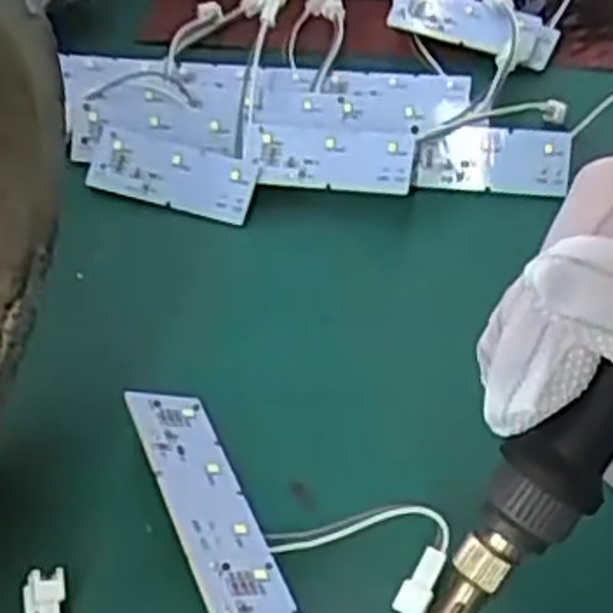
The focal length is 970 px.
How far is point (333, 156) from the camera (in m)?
0.365
